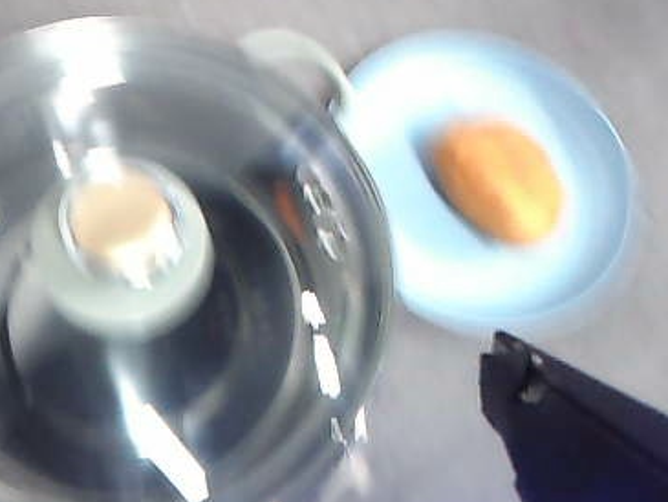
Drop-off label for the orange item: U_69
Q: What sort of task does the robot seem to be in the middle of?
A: It seems to be moving food between a plate and a lidded pot.
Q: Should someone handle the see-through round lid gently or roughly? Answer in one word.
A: Gently
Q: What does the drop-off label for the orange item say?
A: U_69
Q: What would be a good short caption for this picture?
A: Cookware beside a blue plate
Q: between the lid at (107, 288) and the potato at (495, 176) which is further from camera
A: the potato
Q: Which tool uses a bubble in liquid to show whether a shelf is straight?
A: A spirit level
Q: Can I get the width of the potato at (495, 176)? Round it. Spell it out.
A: six centimetres
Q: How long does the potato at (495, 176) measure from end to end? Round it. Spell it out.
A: nine centimetres
